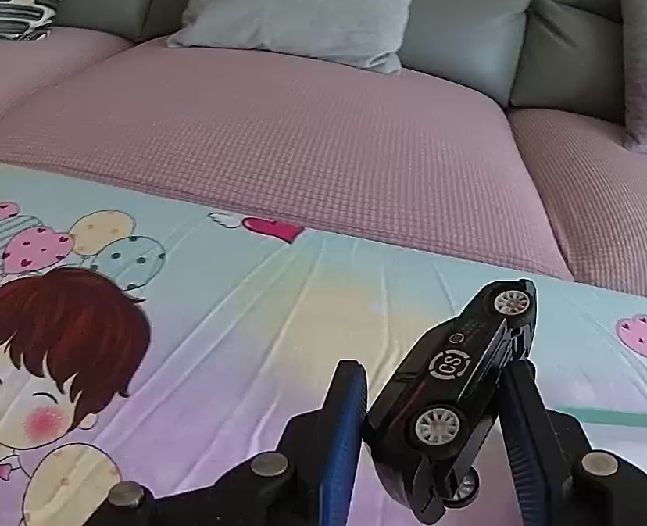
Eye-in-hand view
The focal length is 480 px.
**Question:** How distant is the surface at (x=391, y=435) from the surface at (x=457, y=230)? Roughly is fine.
**Answer:** 378 millimeters.

**Question:** Report the point-to-point distance between the surface at (x=552, y=121) and the surface at (x=59, y=97). Roughly is fine.
**Answer:** 821 millimeters.

**Question:** Order the surface at (x=434, y=258) and the surface at (x=552, y=121) by distance to the camera: which is closest?
**Answer:** The surface at (x=434, y=258).

**Question:** Does the surface at (x=77, y=173) appear closer to the camera than the surface at (x=391, y=435) in this picture? Return a boolean.
**Answer:** False

**Question:** how far away is the surface at (x=457, y=230) from the camera in this shot
Roughly is fine.
**Answer:** 456 millimeters.

